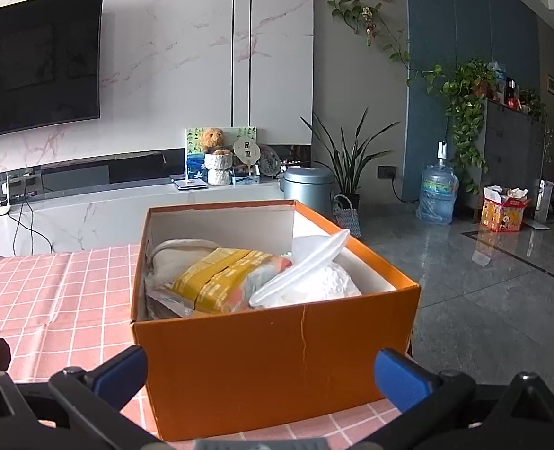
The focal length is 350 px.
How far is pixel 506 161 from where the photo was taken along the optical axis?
2423 mm

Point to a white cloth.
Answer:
(317, 276)

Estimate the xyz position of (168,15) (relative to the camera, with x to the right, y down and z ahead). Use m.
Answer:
(-0.550, -1.120, 1.572)

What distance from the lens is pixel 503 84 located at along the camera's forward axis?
243.2 cm

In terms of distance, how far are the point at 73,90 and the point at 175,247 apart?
5.030ft

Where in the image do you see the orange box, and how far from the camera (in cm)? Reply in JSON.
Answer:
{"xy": [268, 363], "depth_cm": 22.8}

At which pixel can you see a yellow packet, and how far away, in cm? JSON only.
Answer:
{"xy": [220, 280], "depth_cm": 29.3}

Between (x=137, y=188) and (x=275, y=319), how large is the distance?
5.467ft

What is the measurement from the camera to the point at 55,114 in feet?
4.637

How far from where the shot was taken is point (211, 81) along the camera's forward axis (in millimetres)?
1771

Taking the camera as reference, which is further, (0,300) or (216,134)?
(216,134)

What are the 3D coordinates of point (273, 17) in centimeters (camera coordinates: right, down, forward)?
(-1.0, -119.2, 178.2)

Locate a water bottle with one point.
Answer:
(436, 195)

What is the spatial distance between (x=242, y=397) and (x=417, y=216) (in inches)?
97.57

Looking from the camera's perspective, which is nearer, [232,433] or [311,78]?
[232,433]

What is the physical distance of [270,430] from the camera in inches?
9.67

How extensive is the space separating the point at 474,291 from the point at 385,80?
1495mm

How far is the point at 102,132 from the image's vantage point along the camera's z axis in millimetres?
1625

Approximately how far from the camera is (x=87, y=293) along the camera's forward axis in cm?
45.7

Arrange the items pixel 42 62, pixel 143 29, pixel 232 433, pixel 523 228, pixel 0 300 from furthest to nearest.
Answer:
pixel 523 228
pixel 143 29
pixel 42 62
pixel 0 300
pixel 232 433

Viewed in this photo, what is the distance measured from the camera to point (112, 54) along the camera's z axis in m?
1.526
